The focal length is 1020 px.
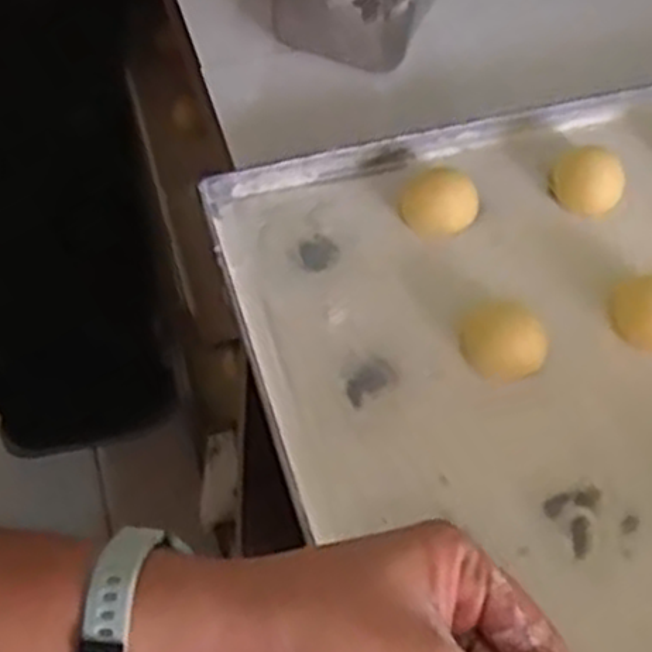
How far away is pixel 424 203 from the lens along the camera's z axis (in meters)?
0.605

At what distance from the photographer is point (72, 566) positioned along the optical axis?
12.49 inches

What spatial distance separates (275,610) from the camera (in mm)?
302

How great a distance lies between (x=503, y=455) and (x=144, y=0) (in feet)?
1.713

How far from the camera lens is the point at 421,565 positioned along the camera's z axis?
1.050 feet

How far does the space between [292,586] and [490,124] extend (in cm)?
40.0

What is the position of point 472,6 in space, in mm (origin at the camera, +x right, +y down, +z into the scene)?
(102, -226, 715)

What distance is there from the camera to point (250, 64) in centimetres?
66.3

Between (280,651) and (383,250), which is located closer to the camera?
(280,651)

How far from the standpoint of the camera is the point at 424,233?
60.4 centimetres

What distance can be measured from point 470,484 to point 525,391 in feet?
0.199

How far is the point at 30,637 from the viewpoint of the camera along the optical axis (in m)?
0.307

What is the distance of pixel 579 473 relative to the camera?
1.749ft

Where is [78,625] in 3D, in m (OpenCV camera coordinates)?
(-0.075, 0.090, 0.308)

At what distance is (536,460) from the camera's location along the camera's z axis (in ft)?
1.750

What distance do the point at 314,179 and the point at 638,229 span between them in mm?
191

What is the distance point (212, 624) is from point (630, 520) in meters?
0.284

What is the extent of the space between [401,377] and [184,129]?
0.454 metres

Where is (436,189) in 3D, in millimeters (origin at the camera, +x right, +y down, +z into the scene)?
(64, -81, 603)
